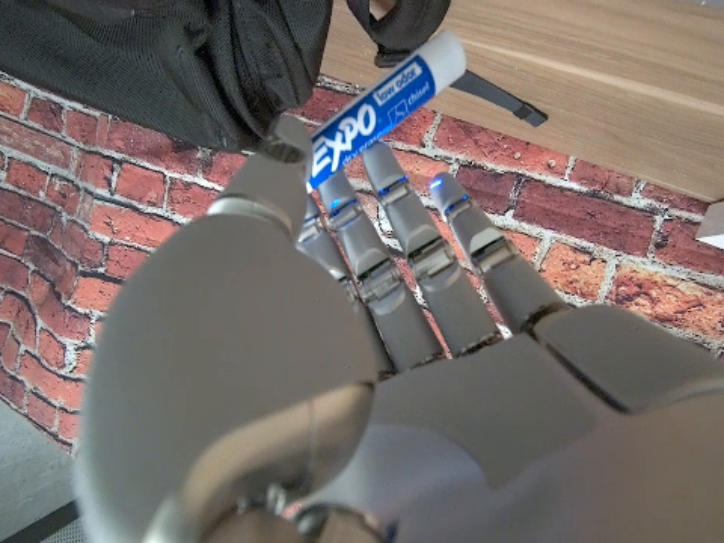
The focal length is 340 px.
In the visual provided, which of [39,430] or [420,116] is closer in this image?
[420,116]

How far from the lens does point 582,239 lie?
0.450 m

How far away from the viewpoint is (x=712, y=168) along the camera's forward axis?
0.332 metres

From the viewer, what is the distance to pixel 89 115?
78.3 cm

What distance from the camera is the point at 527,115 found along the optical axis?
1.284ft

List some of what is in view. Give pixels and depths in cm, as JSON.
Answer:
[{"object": "extracted marker", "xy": [380, 110], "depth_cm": 13.6}]

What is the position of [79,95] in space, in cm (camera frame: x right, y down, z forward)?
(-23.1, -13.2, 29.6)

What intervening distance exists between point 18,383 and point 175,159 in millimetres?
587

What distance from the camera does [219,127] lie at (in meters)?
0.283

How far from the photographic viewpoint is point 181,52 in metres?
0.232

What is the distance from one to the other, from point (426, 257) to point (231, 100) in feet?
0.671

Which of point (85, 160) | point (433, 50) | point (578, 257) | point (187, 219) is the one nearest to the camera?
point (433, 50)

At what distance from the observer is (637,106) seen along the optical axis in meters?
0.303

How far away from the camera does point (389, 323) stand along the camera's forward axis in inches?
4.54

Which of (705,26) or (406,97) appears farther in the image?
(705,26)

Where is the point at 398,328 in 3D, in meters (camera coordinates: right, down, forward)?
(0.013, 0.018, 0.114)

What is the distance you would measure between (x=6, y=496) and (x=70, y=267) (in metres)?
1.010

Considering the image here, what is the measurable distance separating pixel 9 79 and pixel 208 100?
0.933 m
